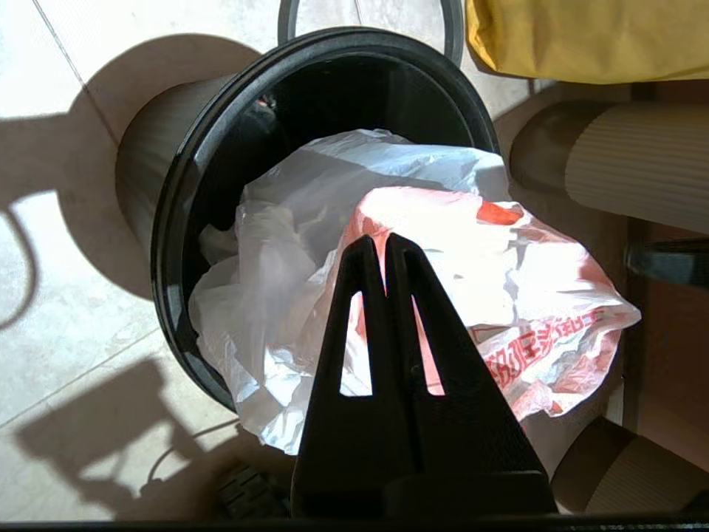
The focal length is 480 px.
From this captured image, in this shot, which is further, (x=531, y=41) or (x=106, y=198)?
(x=531, y=41)

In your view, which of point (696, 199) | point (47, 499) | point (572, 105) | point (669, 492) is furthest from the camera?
point (669, 492)

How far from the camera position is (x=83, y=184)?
0.442m

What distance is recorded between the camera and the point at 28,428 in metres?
0.475

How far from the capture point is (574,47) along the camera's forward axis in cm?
57.3

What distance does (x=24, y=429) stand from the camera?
47.3 cm

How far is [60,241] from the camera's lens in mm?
445

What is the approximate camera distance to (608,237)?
1.017 meters

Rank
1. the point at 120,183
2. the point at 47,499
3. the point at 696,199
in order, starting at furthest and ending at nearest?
the point at 696,199 → the point at 47,499 → the point at 120,183

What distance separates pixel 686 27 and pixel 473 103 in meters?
0.318

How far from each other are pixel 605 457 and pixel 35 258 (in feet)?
4.185

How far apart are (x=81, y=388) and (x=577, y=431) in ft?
3.959

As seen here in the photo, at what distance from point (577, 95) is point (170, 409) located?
2.596ft

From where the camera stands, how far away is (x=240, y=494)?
0.557 m

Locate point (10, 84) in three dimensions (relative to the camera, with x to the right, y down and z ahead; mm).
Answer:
(-285, -150, 389)

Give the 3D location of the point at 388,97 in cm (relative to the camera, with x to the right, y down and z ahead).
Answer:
(2.6, -12.8, 36.9)

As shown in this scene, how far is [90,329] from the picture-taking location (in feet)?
1.588

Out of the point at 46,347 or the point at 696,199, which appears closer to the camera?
the point at 46,347

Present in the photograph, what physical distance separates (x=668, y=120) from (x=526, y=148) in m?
0.188

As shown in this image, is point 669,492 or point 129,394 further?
point 669,492

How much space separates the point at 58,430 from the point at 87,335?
0.109m

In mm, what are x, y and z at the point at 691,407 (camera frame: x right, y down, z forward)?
(804, 338, 1163)

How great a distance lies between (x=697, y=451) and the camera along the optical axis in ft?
3.972
